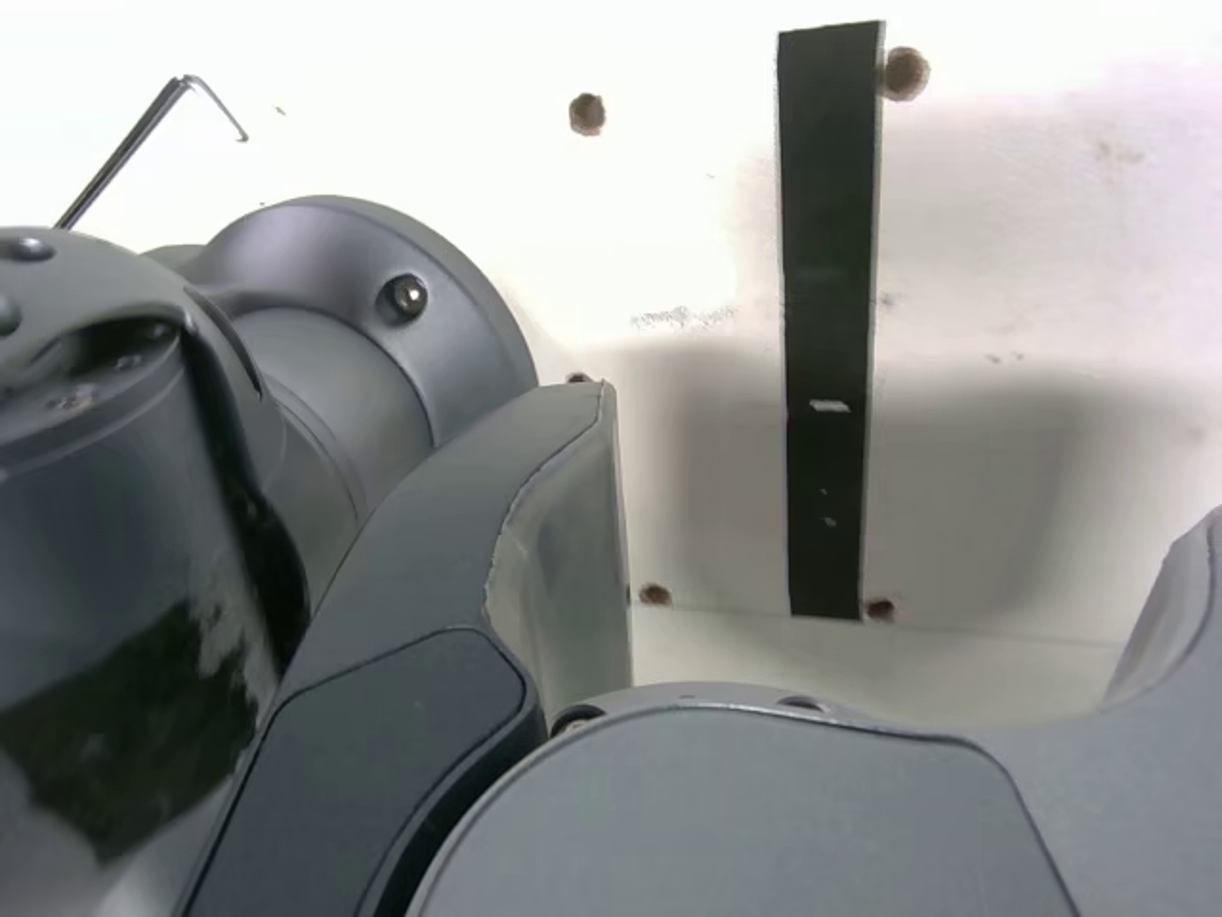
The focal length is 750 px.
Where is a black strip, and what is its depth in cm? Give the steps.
Position in the image: (829, 323)
Endpoints: (783, 319), (873, 319)
Apparent size = 873 - 783 = 90 px
Real size ≈ 2.0 cm
Distance = focal length · real size / apparent size = 750 · 2.0 / 90 = 16.7 cm
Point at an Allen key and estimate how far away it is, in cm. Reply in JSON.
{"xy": [138, 132], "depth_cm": 19.1}
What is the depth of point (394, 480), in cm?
17.3
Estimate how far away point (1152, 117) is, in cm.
13.7
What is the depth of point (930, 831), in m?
0.051
